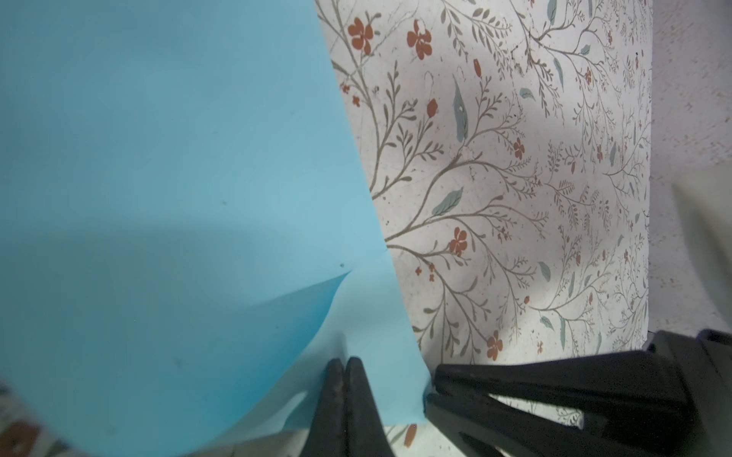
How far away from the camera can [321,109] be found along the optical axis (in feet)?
0.301

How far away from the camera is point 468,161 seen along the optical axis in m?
0.144

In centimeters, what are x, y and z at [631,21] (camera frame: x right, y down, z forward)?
(36.6, -24.4, 32.7)

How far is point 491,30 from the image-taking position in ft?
0.506

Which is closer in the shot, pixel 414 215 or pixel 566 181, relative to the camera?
pixel 414 215

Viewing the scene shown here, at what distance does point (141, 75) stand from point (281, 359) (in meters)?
0.085

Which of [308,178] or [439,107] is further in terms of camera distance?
[439,107]

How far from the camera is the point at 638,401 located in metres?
0.084

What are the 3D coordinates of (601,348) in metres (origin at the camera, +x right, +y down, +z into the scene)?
(0.287, 0.127, 0.285)

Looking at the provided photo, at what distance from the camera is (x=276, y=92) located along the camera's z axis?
0.273 feet

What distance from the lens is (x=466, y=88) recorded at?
142mm

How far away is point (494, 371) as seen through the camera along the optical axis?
0.110m

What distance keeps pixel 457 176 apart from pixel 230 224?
0.383 feet

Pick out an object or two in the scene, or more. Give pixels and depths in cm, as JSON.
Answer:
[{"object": "floral table", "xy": [494, 158], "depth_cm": 15.9}]

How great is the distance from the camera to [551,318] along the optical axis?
209 mm

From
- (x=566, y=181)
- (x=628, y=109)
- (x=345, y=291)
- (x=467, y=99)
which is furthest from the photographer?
(x=628, y=109)

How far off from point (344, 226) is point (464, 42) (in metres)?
0.123

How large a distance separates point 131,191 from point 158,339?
3.6 centimetres
